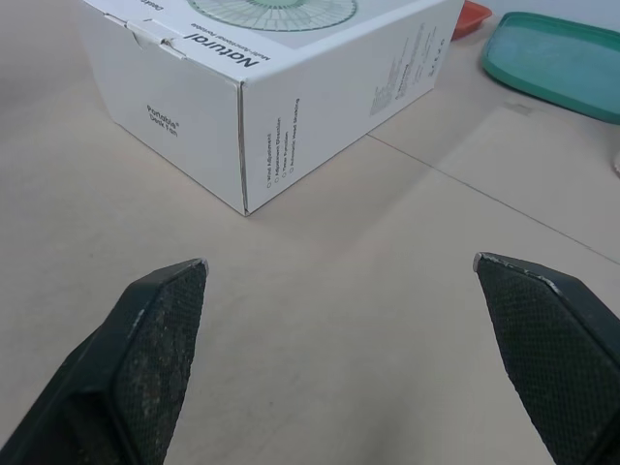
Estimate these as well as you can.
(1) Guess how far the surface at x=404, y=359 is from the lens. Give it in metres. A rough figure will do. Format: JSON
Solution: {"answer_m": 0.18}
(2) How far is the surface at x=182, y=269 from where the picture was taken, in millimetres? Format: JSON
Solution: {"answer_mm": 85}
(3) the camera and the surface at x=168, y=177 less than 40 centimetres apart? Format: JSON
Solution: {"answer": true}
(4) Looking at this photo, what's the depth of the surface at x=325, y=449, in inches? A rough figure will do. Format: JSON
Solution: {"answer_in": 6}
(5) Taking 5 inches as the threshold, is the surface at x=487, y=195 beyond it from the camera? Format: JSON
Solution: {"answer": true}
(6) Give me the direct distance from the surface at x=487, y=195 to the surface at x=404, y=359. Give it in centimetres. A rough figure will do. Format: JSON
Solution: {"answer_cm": 15}
